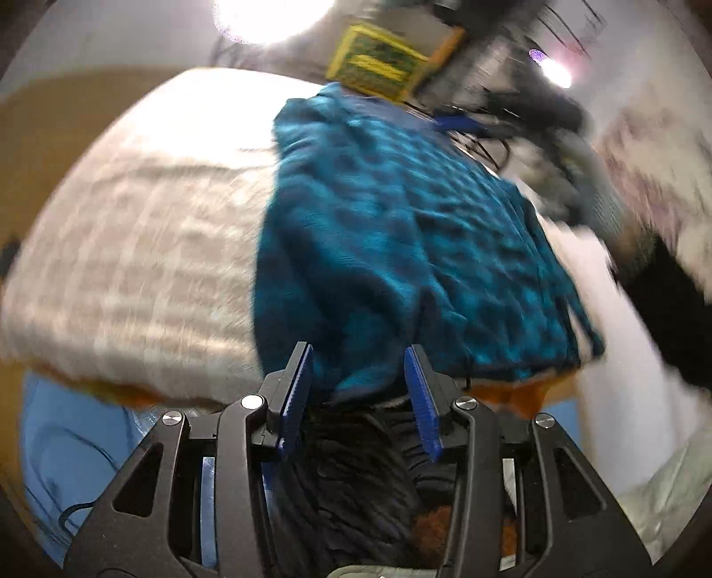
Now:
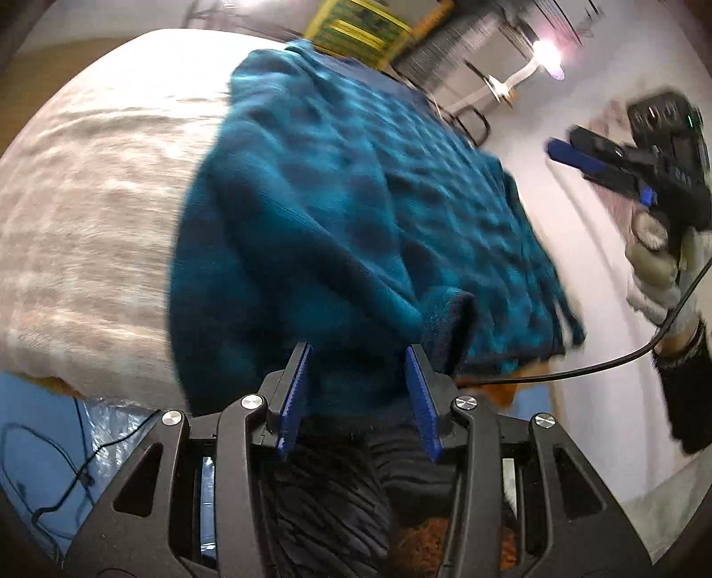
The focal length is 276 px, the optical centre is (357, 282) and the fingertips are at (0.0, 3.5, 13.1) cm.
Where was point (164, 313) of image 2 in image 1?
[250, 329]
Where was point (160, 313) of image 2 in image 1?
[246, 330]
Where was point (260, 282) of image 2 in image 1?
[321, 307]
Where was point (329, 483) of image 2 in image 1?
[366, 476]
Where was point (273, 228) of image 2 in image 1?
[329, 265]
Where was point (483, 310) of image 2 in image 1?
[497, 326]
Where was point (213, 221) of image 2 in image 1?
[281, 258]
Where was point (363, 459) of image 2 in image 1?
[395, 456]
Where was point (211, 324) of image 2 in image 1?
[285, 337]
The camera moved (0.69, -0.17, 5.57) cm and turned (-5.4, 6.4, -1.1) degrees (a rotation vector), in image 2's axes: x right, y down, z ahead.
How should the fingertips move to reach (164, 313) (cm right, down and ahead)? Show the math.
Match in image 1: (250, 329)
Lens distortion: too large to triangulate
Estimated depth ≈ 12.4 cm
Right of the camera ≈ -10.6 cm
Down from the camera ≈ 1.7 cm
From the fingertips = (right, down, depth) − fingertips = (-10.6, 1.7, 12.4) − (0.0, 3.5, 13.1) = (-10.6, -1.8, -0.7) cm
Between the fingers? no
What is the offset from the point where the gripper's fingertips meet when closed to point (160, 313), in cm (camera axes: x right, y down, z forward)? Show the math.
Match in image 1: (246, 330)
Lens distortion: too large to triangulate
Estimated depth ≈ 12.3 cm
Right of the camera ≈ -10.9 cm
Down from the camera ≈ 1.7 cm
From the fingertips = (right, down, depth) − fingertips = (-10.9, 1.7, 12.3) − (0.0, 3.5, 13.1) = (-10.9, -1.8, -0.8) cm
Between the fingers? no
